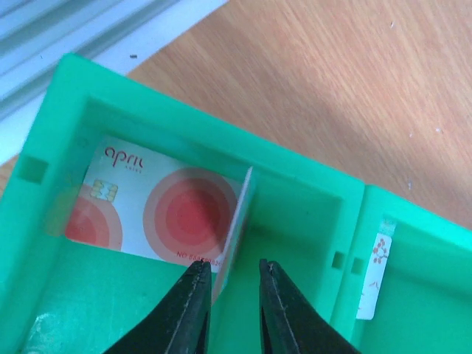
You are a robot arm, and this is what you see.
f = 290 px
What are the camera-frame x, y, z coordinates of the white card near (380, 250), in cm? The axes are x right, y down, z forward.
(11.1, 5.7, 21.5)
